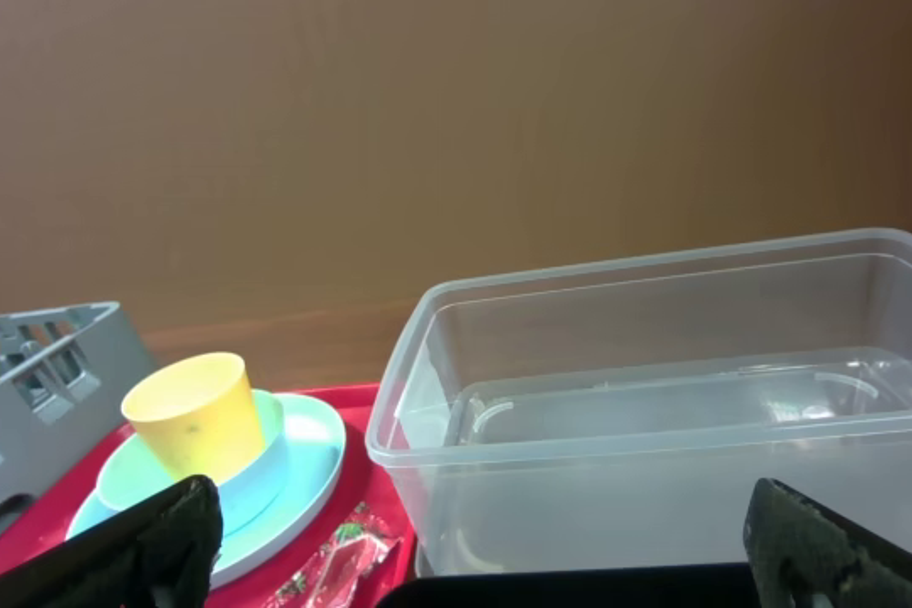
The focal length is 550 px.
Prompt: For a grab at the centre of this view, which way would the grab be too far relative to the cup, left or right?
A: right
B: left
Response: A

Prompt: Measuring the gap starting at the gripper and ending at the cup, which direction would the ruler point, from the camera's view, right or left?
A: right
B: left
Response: B

